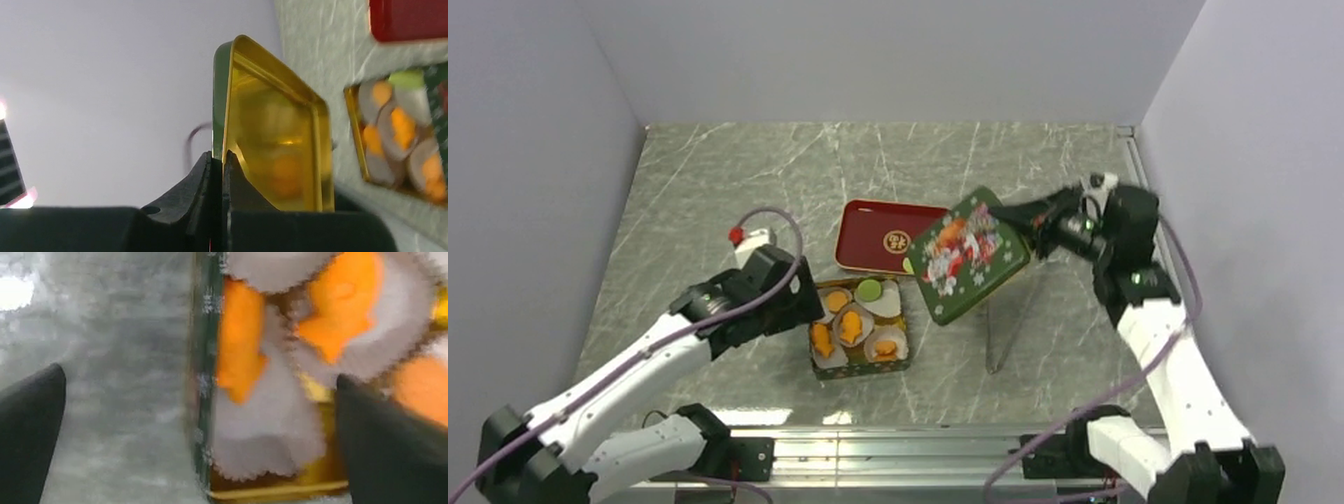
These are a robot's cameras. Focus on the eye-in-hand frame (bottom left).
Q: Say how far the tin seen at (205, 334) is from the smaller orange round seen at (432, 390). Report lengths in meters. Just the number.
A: 0.136
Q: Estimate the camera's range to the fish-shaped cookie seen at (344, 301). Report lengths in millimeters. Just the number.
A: 234
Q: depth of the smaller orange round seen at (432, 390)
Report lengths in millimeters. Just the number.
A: 256
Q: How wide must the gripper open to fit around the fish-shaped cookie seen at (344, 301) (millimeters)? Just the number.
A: 54
